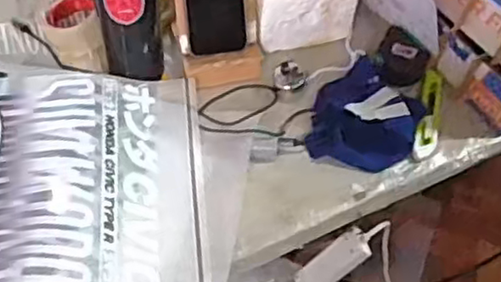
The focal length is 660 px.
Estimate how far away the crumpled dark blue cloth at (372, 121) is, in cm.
86.6
